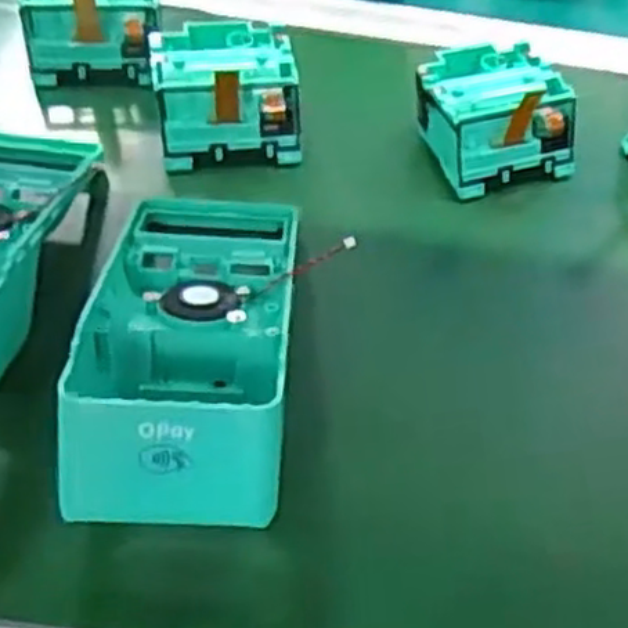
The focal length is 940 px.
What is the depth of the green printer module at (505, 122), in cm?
52.1
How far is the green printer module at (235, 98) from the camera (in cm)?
51.5
